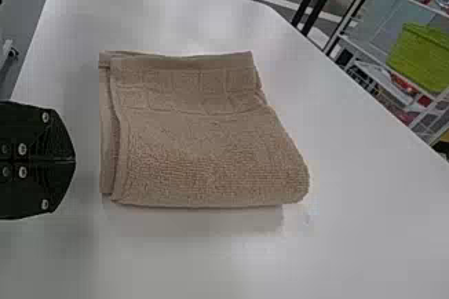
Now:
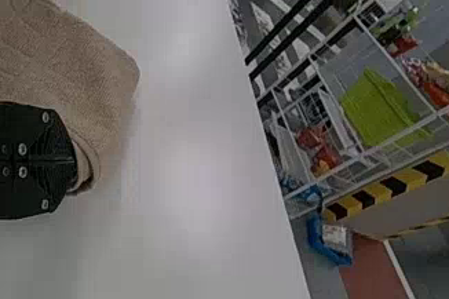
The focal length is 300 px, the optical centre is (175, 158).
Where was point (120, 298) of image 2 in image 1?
[380, 214]
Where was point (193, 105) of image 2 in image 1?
[318, 91]
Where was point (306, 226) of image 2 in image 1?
hidden
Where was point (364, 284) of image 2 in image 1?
out of view
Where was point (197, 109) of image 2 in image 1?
[323, 93]
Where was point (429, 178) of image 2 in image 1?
out of view
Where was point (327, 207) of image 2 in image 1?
hidden
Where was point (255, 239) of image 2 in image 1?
[425, 168]
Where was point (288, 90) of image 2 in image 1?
hidden
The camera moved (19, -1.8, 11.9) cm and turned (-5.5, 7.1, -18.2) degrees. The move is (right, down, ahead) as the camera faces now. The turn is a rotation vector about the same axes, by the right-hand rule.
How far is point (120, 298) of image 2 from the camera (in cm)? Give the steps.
Match in image 1: (380, 214)
Lens distortion: small
Without the rotation = (380, 214) rotated by (5.5, -7.1, 18.2) degrees = (306, 232)
Disparity in x = 306 − 120 = 186 px
Pixels from centre = 306 − 175 = 131 px
Depth = (focal length × move right − pixels from centre × move ahead) / disparity = (300 × 19 − 131 × 11.9) / 186 = (5700 − 1558.9) / 186 = 4141.1 / 186 = 22.3 cm
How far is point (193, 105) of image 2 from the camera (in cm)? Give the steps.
Match in image 1: (318, 91)
Lens distortion: small
Without the rotation = (318, 91) rotated by (5.5, -7.1, 18.2) degrees = (295, 106)
Disparity in x = 295 − 193 = 102 px
Pixels from centre = 295 − 175 = 120 px
Depth = (focal length × move right − pixels from centre × move ahead) / disparity = (300 × 19 − 120 × 11.9) / 102 = (5700 − 1428) / 102 = 4272 / 102 = 41.9 cm
